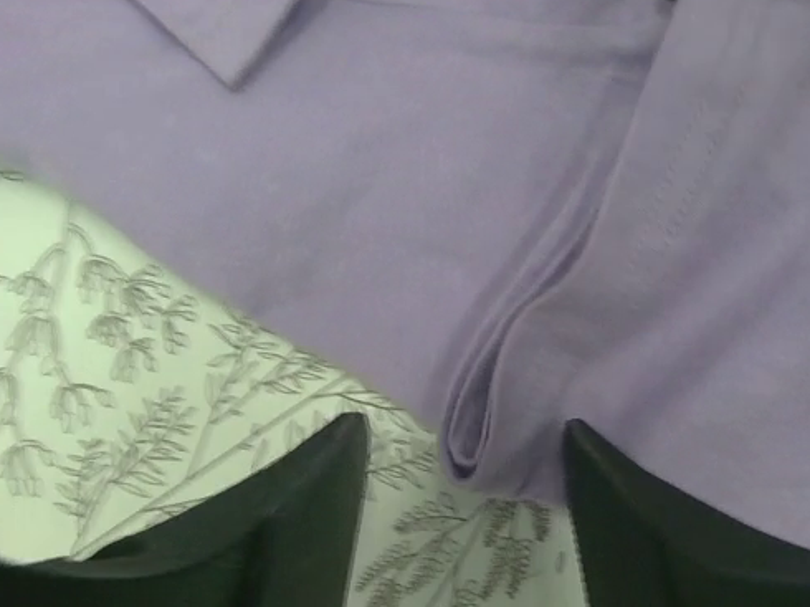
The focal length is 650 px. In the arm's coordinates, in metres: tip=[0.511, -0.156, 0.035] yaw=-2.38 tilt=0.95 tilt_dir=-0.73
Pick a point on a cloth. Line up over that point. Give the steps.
Cloth: at (121, 358)
Going straight down, the gripper lands at: (467, 427)
Gap right in the image ≈ -0.098 m
Gap up in the image ≈ 0.017 m
Image right, in the arm's axes = (cos(yaw), sin(yaw)) = (cos(-2.38), sin(-2.38)) = (-0.724, -0.690)
Image up, in the arm's axes = (-sin(yaw), cos(yaw)) = (0.690, -0.724)
Move = gap right × image right + gap up × image up = -0.098 × (-0.724, -0.690) + 0.017 × (0.690, -0.724) = (0.083, 0.055) m
Target = tip + move = (0.511, -0.156) + (0.083, 0.055) = (0.594, -0.101) m
Distance to move = √(0.083² + 0.055²) = 0.100 m
Lined up before moving (within 0.02 m)? 0.100 ≥ 0.02, so no
